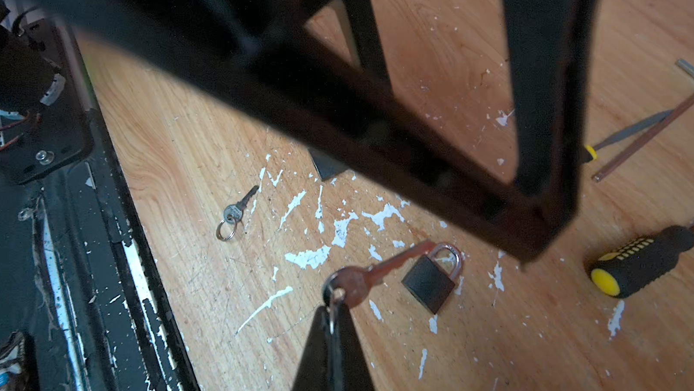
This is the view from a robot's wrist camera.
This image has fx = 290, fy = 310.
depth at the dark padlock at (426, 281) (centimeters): 23.2
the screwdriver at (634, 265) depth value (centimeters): 21.9
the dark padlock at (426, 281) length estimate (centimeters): 5.6
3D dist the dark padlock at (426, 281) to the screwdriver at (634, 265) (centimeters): 15.4
